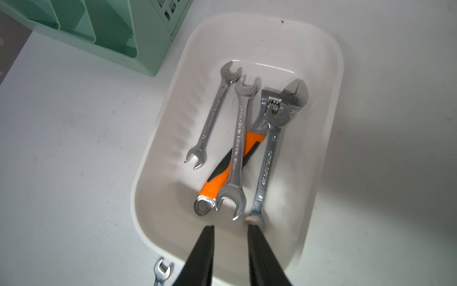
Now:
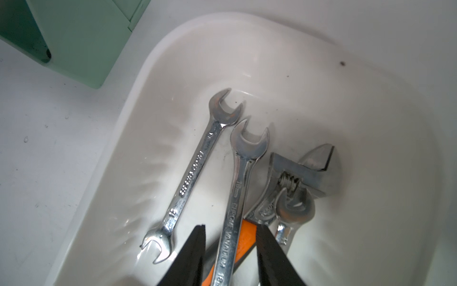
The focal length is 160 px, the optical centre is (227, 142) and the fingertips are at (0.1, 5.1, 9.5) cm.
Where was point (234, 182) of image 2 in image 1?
[239, 110]
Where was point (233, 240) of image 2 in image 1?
[241, 141]
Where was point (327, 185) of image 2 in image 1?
[298, 102]
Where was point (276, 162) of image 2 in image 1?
[264, 94]
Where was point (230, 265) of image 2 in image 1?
[240, 154]
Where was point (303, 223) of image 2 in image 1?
[284, 123]
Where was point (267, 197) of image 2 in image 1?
[261, 117]
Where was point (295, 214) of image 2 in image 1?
[279, 120]
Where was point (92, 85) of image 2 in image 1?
[150, 74]
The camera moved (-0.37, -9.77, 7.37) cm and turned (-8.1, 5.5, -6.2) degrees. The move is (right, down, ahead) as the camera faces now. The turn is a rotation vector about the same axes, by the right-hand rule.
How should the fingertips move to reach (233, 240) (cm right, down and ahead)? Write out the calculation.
In image 1: (241, 141)
Lens distortion: small
Corrected for the turn = (241, 141) rotated by (8.1, -5.5, 6.2) degrees = (227, 119)
Shift in y = 119 - 240 = -121 px
Pixels from centre = 119 - 142 = -23 px
Depth = (focal length × move down - pixels from centre × move ahead) / shift = (160 × (-9.77) - (-23) × 7.37) / (-121) = (-1563.2 - (-169.51)) / (-121) = -1393.69 / (-121) = 11.5 cm
Right of the camera ≈ 0.4 cm
Down from the camera ≈ 6.5 cm
Offset = (right, down, depth) - fingertips = (0.4, 6.5, 11.5) - (0.1, 5.1, 9.5) = (0.3, 1.4, 2.0) cm
Would the fingertips close on that exact spot? no
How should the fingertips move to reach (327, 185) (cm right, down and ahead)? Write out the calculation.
In image 1: (298, 102)
Lens distortion: small, but non-square pixels can throw off triangulation
Depth ≈ 12.5 cm
Right of the camera ≈ 7.8 cm
Down from the camera ≈ 3.1 cm
Offset = (right, down, depth) - fingertips = (7.8, 3.1, 12.5) - (0.1, 5.1, 9.5) = (7.7, -2.0, 3.0) cm
Would the fingertips close on that exact spot? no
